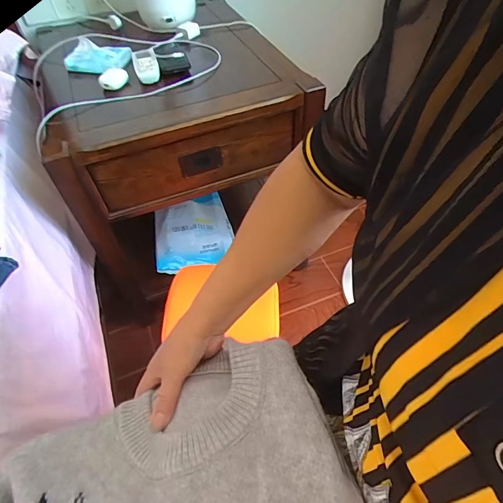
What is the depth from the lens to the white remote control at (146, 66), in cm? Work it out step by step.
Edges: (142, 50), (150, 85)
True size across the line of sight ≈ 8.1 cm
Apparent size = sqrt((150 - 142)^2 + (85 - 50)^2) = 36 px
Focal length ≈ 370 px
Depth = focal length * true size / apparent size = 370 * 8.1 / 36 = 83.2 cm
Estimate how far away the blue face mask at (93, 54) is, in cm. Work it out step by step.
Edges: (67, 55), (130, 61)
True size across the line of sight ≈ 14.8 cm
Apparent size = sqrt((130 - 67)^2 + (61 - 55)^2) = 63 px
Depth = focal length * true size / apparent size = 370 * 14.8 / 63 = 86.9 cm
